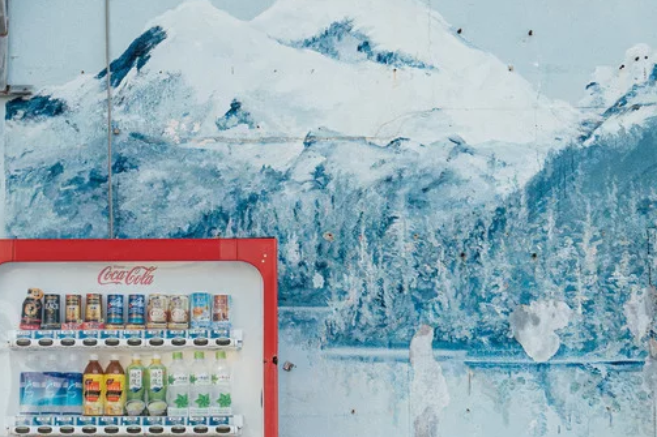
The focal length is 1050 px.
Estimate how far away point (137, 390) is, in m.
3.955
